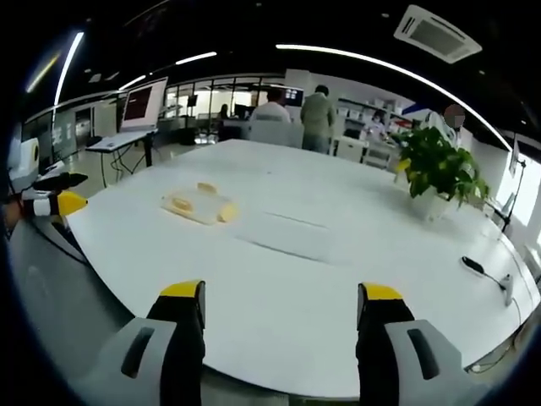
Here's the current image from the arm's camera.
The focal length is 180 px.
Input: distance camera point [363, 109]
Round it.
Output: 4.5 m
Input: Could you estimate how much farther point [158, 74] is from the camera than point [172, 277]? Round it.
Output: 3.8 m
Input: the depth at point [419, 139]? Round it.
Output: 0.4 m
